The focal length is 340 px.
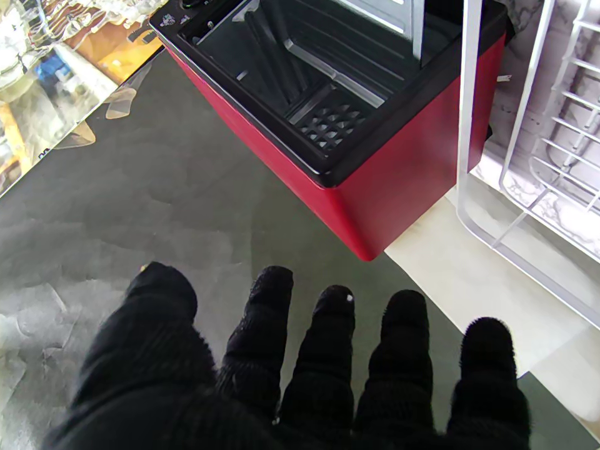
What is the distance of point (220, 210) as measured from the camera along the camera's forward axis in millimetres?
742

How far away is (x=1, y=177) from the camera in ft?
4.710

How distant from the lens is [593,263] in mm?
482

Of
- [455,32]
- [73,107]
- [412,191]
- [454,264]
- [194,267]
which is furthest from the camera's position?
[73,107]

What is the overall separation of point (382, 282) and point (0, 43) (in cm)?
274.4

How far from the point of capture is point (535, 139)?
1.048 ft

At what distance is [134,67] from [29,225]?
0.860 metres

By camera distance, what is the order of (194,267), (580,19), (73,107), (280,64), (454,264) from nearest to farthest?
(580,19)
(280,64)
(454,264)
(194,267)
(73,107)

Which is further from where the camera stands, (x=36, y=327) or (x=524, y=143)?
(x=36, y=327)

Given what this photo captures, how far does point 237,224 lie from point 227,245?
0.050 metres

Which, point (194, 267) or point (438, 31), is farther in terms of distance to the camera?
point (194, 267)

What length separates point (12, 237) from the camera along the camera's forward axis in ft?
2.940

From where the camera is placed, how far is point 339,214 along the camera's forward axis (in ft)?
0.942

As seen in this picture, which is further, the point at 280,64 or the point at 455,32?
the point at 280,64

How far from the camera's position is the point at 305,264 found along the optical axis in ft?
2.142

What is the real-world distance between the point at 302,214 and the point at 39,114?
1.524 metres

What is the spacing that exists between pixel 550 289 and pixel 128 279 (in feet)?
2.448

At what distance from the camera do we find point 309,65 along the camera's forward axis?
0.471 meters

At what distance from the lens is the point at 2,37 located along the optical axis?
213.4 cm

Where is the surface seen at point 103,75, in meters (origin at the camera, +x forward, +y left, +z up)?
(1.503, 0.845, 0.640)

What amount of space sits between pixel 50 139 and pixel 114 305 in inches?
42.57

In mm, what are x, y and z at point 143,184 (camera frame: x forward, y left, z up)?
(829, 375, 95)

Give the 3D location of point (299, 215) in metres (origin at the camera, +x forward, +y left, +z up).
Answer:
(0.693, 0.000, 0.019)
